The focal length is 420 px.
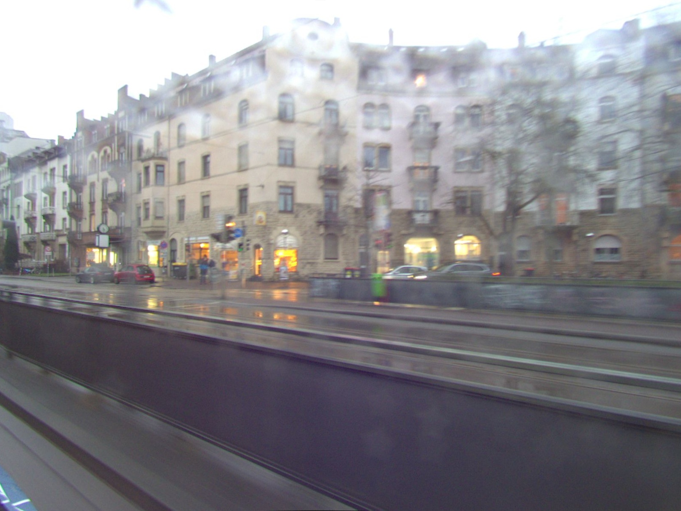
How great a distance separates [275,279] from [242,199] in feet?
23.3

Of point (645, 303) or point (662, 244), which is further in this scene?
point (662, 244)

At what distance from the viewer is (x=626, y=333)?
8.10 m

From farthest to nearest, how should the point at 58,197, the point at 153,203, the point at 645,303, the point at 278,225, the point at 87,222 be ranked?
the point at 58,197, the point at 87,222, the point at 153,203, the point at 278,225, the point at 645,303

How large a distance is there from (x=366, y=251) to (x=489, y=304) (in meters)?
19.4

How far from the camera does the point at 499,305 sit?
11.3 m

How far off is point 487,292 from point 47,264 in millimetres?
57390

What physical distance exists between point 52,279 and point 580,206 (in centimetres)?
5071

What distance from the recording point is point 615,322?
9.57 metres

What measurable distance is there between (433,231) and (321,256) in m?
9.21

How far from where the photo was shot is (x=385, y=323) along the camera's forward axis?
10.5 metres

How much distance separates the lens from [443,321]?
10.1 m

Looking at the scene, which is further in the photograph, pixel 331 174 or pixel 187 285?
pixel 331 174

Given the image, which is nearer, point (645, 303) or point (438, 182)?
point (645, 303)

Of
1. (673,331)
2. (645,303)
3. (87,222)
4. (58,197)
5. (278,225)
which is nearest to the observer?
(673,331)

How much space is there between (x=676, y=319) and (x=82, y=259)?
5810cm

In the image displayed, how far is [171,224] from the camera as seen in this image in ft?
129

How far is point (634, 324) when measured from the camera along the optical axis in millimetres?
9258

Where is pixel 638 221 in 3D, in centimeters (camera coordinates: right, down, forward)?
(2224, -245, 3272)

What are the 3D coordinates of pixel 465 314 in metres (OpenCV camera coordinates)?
(3.14, 1.44, 10.81)

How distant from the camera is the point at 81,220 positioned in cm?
5206

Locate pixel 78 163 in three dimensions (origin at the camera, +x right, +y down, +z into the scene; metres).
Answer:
(-33.57, -11.47, 53.02)

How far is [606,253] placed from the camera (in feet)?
110
